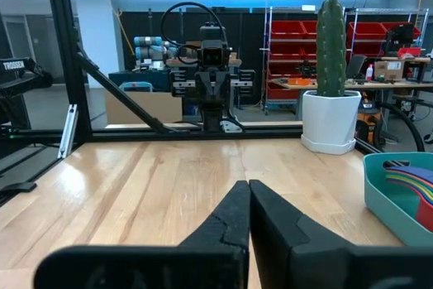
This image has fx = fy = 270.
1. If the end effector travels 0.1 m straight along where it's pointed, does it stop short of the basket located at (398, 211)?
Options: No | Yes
Yes
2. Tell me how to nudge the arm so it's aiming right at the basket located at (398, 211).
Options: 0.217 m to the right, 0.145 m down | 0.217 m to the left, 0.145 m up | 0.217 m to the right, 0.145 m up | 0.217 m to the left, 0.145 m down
0.217 m to the right, 0.145 m down
